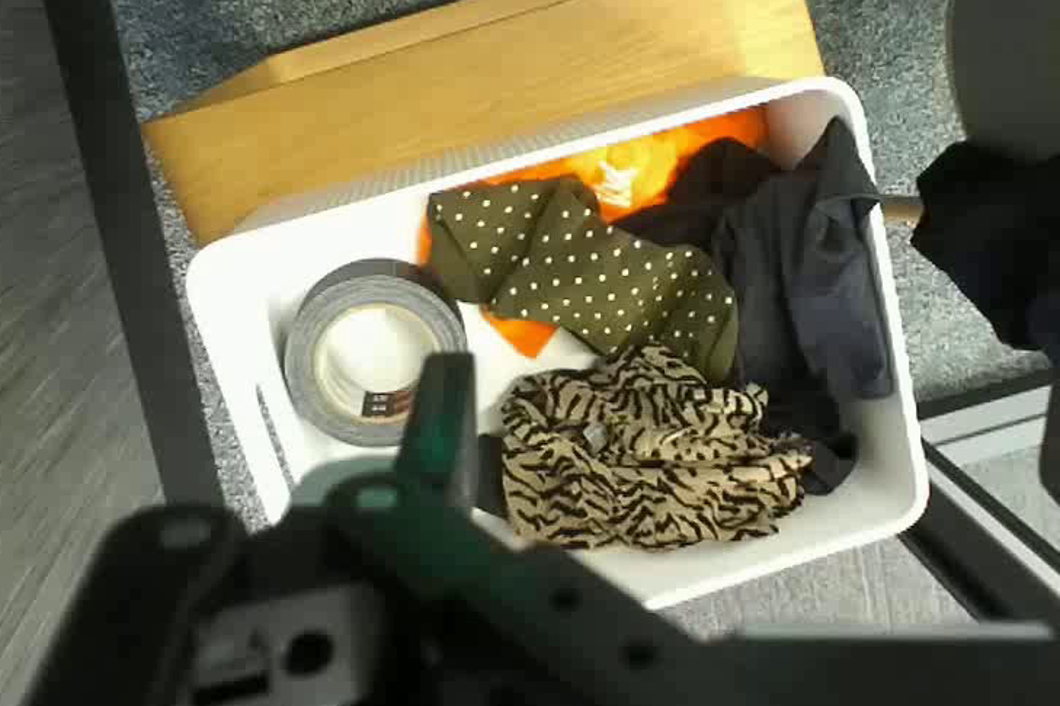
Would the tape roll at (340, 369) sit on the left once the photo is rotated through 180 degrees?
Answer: no
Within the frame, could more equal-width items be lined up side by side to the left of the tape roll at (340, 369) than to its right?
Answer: no
